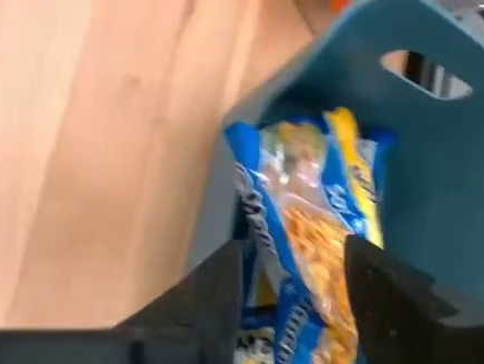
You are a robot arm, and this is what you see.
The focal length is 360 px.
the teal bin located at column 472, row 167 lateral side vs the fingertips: Right
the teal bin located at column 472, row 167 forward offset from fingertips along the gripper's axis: 128 millimeters
